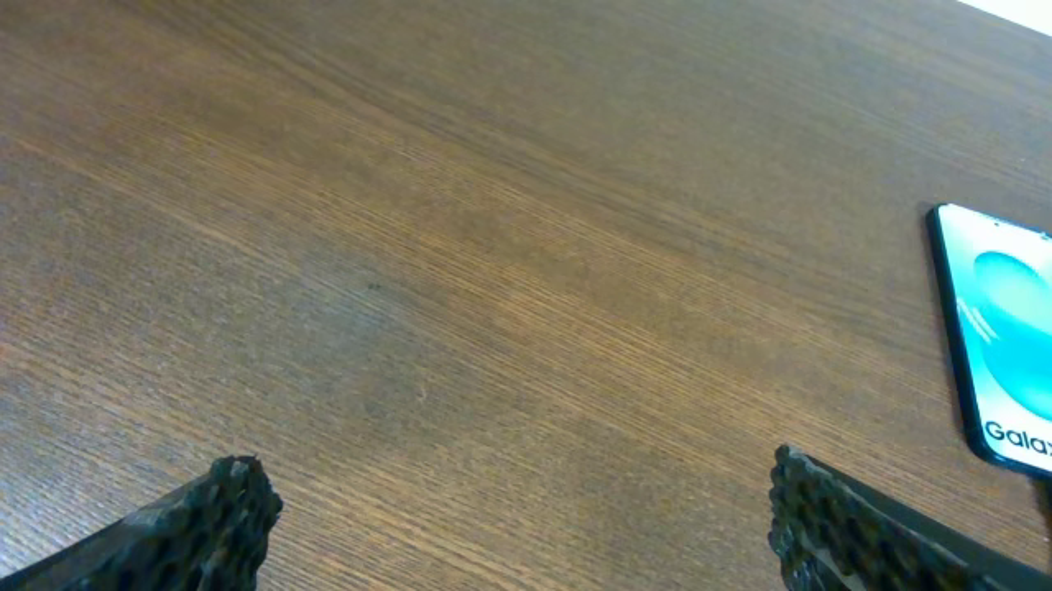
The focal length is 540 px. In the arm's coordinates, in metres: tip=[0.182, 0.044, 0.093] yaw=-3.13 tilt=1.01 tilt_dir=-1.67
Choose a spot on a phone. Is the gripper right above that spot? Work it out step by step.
Phone: pixel (992, 253)
Where the gripper would land: (472, 548)
Gap right in the picture ~ 0.278 m
Gap up in the picture ~ 0.155 m
Picture right, in the arm's axes = (cos(yaw), sin(yaw)) = (cos(-3.13), sin(-3.13)) = (-1.000, -0.012)
Picture up, in the arm's axes = (-sin(yaw), cos(yaw)) = (0.012, -1.000)
Move = gap right * picture right + gap up * picture up = 0.278 * (-1.000, -0.012) + 0.155 * (0.012, -1.000) = (-0.276, -0.158) m
Target = tip + move = (0.182, 0.044) + (-0.276, -0.158) = (-0.094, -0.114) m
Distance to move = sqrt((-0.276)**2 + (-0.158)**2) = 0.318 m
Lined up (within 0.02 m)? 0.318 >= 0.02, so no
